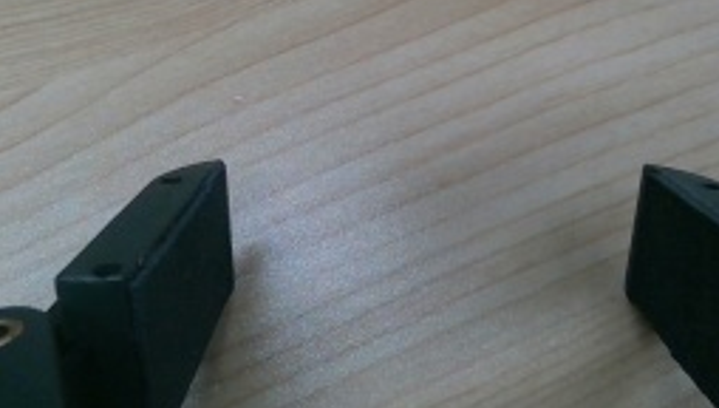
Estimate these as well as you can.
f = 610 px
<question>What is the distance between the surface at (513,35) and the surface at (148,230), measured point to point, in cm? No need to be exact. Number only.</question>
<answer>9</answer>
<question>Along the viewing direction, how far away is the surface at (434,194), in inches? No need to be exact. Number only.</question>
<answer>4</answer>
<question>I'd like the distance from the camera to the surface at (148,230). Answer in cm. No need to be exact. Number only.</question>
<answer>7</answer>
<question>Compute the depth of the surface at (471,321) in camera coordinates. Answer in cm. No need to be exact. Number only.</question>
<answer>10</answer>
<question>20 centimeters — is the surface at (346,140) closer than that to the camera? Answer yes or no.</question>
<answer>yes</answer>
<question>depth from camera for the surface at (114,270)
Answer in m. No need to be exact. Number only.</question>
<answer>0.07</answer>
